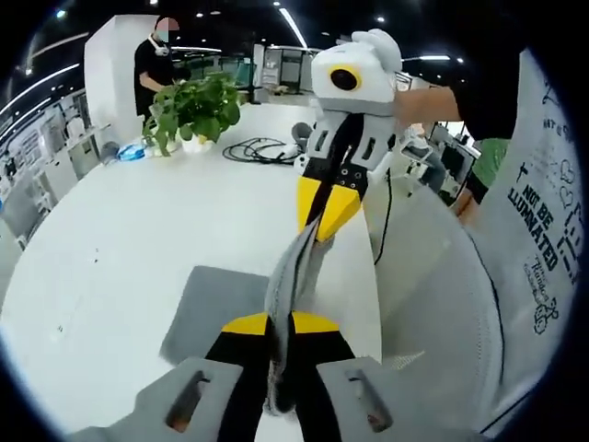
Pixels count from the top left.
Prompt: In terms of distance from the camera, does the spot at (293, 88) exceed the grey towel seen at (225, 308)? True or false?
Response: true

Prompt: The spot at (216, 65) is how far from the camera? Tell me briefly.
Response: Depth: 3.899 m.

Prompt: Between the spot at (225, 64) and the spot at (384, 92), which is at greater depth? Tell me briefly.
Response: The spot at (225, 64).

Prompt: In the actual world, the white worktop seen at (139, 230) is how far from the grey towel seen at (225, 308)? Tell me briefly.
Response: Around 0.287 m, point to point.

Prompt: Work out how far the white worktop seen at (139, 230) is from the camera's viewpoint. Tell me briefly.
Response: The depth is 0.355 m.

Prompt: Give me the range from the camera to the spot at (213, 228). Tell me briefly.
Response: Roughly 0.384 m.

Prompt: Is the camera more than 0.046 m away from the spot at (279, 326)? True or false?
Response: true

